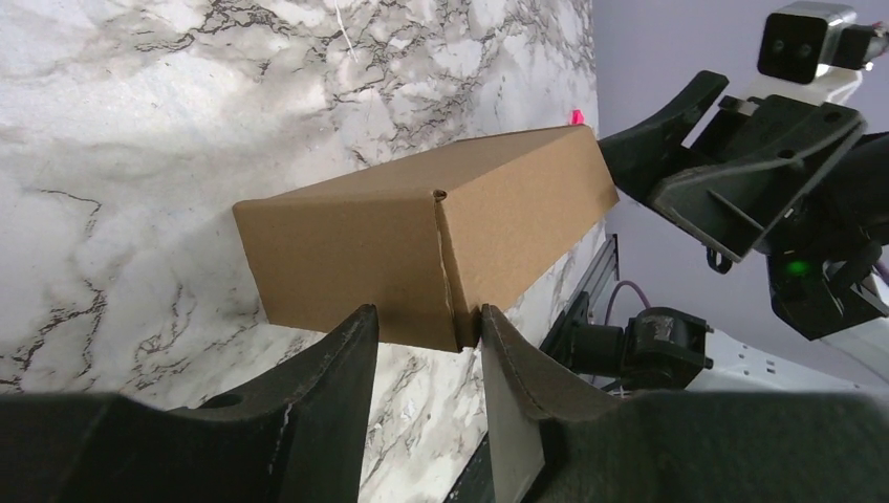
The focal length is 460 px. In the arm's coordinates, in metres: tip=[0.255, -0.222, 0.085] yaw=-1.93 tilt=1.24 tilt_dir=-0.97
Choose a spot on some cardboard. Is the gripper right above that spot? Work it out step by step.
Cardboard: pixel (424, 236)
Spot straight below the gripper: (321, 307)
Error right in the picture ≈ -0.015 m, ignoring height (the point only appears right of the landing spot because of the viewpoint)
Error up in the picture ≈ 0.024 m
Picture right, in the arm's axes = (cos(yaw), sin(yaw)) = (cos(-1.93), sin(-1.93)) = (-0.352, -0.936)
Picture up, in the arm's axes = (-sin(yaw), cos(yaw)) = (0.936, -0.352)
Move = error right × picture right + error up × picture up = -0.015 × (-0.352, -0.936) + 0.024 × (0.936, -0.352) = (0.028, 0.006) m
New position = tip + move = (0.255, -0.222) + (0.028, 0.006) = (0.283, -0.216) m
Distance to move = √(0.028² + 0.006²) = 0.029 m
Lined up (within 0.02 m)? 0.029 ≥ 0.02, so no
